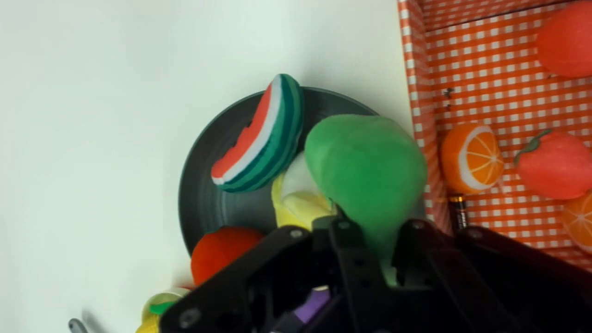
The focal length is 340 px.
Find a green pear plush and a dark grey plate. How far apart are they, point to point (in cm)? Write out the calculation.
Green pear plush: at (366, 164), depth ≈ 13.8 cm
Dark grey plate: at (212, 208), depth ≈ 38.0 cm
Difference in the image plane ≈ 13.2 cm
Depth difference = 38.0 - 13.8 = 24.2 cm
Total distance = √(difference in the image plane² + depth difference²) = √(13.2² + 24.2²) = 27.6 cm
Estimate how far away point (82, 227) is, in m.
0.440
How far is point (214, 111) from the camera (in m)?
0.371
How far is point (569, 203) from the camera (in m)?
0.279
